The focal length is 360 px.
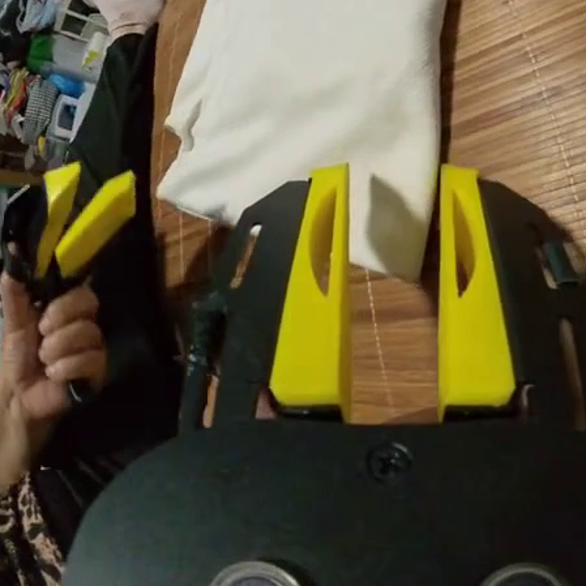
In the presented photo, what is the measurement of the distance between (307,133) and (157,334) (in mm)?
401

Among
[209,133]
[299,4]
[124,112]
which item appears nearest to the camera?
[299,4]

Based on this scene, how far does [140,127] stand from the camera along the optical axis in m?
0.623

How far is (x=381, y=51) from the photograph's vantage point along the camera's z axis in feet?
0.648

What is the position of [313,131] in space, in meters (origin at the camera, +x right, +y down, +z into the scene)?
(0.012, -0.121, 0.259)

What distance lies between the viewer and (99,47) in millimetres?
2320

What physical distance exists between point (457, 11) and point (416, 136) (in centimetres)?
10.2

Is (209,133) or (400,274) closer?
(400,274)

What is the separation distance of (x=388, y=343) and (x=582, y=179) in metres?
0.166

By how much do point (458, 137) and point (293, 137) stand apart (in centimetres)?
13.9

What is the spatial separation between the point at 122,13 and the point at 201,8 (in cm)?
35.2

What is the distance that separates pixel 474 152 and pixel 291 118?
157 millimetres

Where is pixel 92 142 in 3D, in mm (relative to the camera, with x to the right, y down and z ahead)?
(-394, -246, 614)

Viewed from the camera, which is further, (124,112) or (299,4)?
(124,112)

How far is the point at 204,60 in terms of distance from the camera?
1.305 feet

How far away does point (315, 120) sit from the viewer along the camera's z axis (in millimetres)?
256

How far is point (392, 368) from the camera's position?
253 millimetres

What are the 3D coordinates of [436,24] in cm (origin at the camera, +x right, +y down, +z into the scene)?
(8.3, -16.5, 17.0)

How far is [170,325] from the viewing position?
1.847 feet

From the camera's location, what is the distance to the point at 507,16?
0.493ft

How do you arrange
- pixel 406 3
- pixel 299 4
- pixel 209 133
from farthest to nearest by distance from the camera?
pixel 209 133
pixel 299 4
pixel 406 3

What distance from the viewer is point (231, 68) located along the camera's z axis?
344mm
